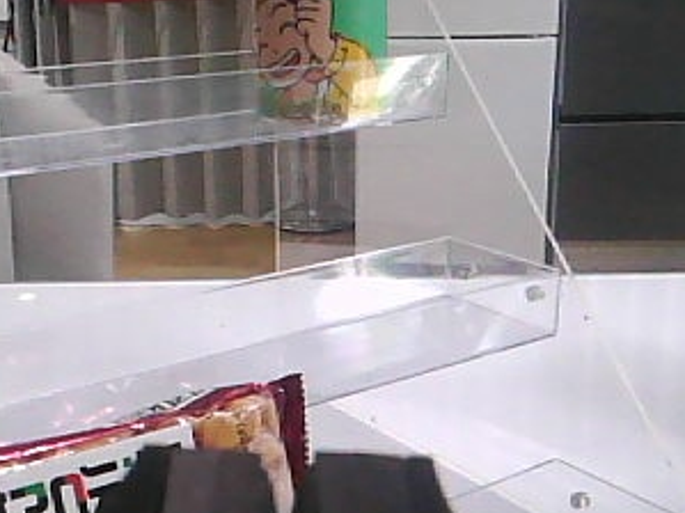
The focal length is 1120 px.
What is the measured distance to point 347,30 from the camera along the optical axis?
51.2cm

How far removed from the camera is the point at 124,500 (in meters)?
0.101

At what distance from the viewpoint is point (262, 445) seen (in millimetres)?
379

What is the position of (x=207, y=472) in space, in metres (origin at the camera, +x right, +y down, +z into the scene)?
(-0.013, 0.021, 0.109)

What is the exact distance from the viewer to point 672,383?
28.57 inches

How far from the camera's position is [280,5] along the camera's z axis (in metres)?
0.510

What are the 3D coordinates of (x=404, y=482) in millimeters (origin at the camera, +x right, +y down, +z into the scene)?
(6, 22, 108)

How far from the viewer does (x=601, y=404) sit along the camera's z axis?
696mm

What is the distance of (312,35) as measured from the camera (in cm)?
50.9

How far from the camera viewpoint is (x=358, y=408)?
27.20 inches

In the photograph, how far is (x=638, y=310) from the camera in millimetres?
864

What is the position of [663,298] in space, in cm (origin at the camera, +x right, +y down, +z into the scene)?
(24.8, 3.3, 88.7)
